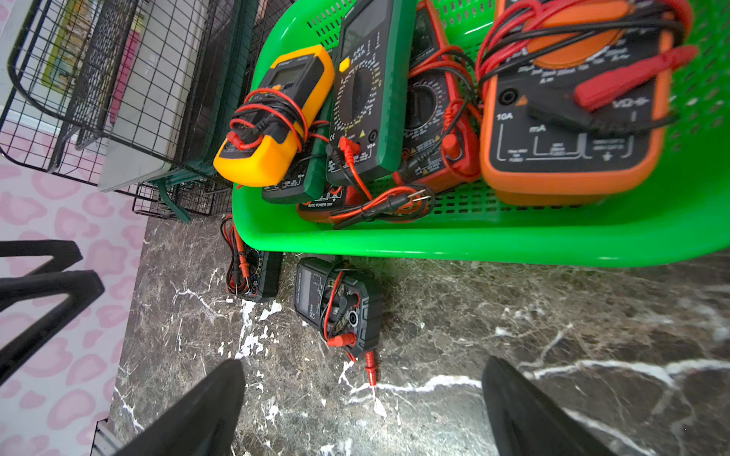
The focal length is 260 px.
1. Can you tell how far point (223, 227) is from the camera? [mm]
It's about 376 mm away.
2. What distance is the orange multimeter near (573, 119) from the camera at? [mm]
Approximately 122 mm.
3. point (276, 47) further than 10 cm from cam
yep
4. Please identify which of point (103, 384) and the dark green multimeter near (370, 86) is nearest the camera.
The dark green multimeter near (370, 86) is nearer the lens.
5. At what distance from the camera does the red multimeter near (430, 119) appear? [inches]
Somewhere near 8.7 in.
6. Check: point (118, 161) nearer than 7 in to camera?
nope
